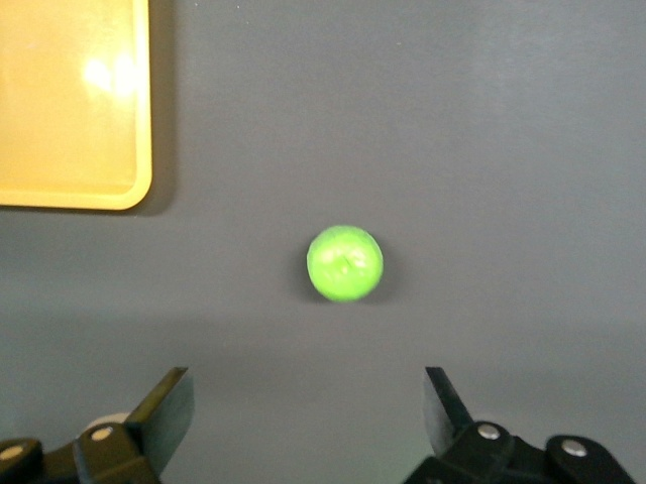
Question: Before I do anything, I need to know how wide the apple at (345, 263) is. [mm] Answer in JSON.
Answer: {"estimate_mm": 71}

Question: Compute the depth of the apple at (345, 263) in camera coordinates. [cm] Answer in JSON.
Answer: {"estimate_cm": 35.3}

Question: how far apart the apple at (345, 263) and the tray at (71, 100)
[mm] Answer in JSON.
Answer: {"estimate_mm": 335}

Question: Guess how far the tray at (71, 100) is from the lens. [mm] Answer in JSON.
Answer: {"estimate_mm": 405}

